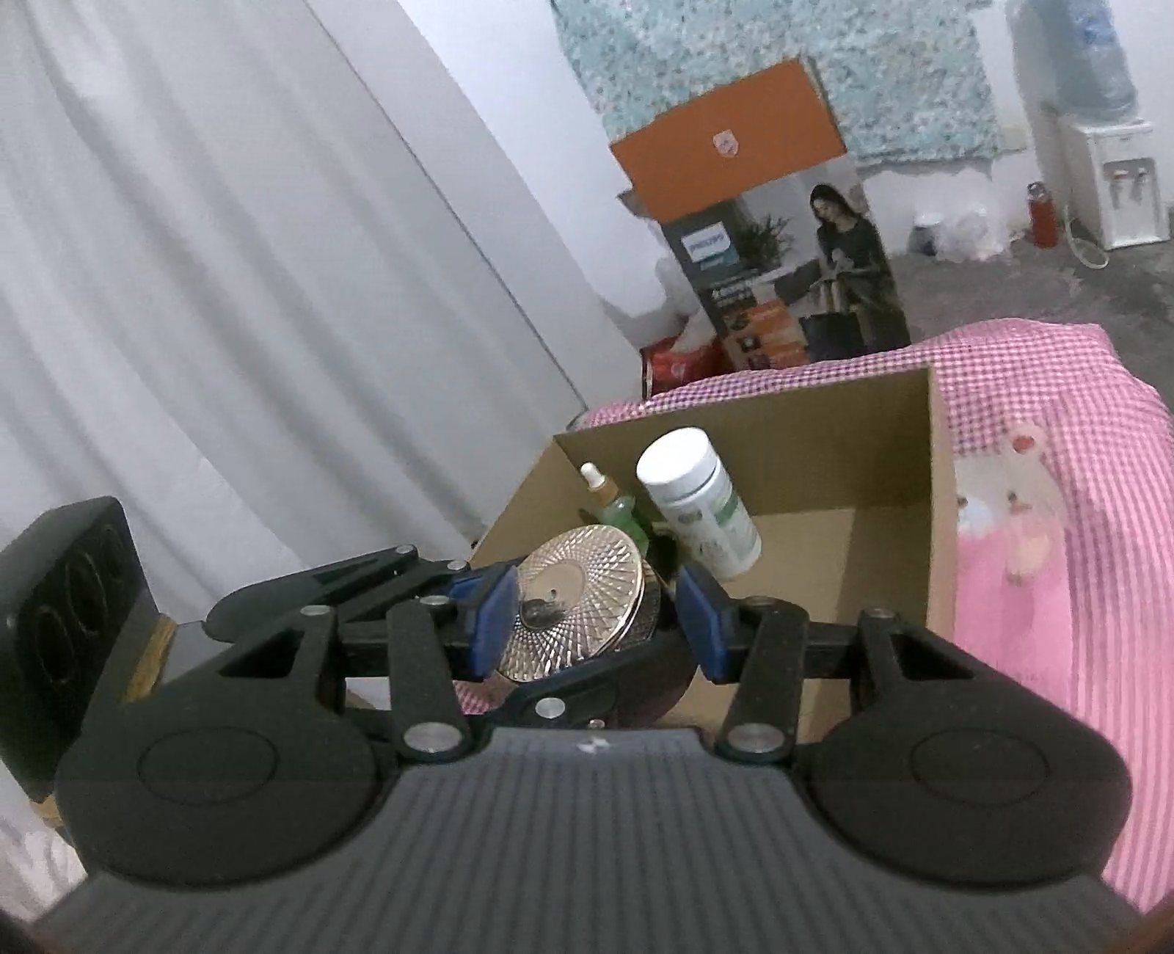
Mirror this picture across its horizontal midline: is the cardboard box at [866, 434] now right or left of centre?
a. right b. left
a. right
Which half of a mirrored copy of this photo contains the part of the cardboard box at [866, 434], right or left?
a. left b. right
a. left
